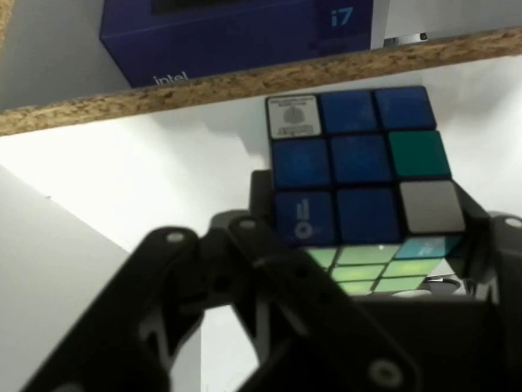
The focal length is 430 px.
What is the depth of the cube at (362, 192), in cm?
14.1
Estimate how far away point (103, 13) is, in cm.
28.5
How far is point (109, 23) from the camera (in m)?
0.279
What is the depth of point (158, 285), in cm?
9.5
